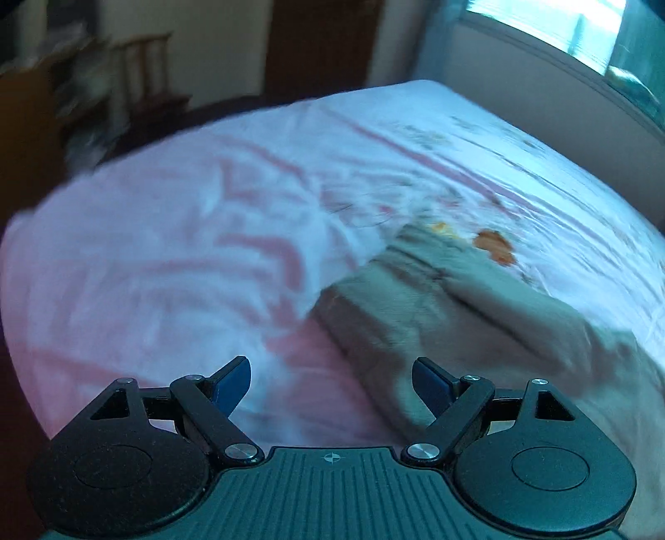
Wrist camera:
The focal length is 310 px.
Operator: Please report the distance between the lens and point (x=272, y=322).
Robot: Roughly 20.8 centimetres from the viewpoint.
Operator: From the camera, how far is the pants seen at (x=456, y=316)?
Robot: Maybe 19.9 centimetres.
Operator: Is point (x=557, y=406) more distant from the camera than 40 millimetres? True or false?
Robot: true
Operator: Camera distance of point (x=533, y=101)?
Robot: Its depth is about 111.6 centimetres.
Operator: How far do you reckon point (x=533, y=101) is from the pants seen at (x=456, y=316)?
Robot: Close to 162.0 centimetres.
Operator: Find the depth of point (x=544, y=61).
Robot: The camera is 96.0 centimetres from point (x=544, y=61).
